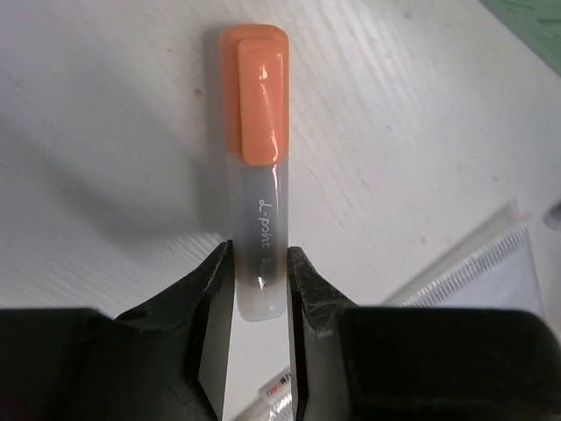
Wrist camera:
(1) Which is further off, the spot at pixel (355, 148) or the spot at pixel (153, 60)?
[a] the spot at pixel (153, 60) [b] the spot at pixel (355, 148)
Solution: b
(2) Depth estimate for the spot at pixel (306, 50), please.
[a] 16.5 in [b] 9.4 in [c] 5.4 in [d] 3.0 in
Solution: c
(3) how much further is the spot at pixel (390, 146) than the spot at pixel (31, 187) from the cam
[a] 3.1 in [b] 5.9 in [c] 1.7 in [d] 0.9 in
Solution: c
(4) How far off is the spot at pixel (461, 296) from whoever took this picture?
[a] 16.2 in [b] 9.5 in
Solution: b
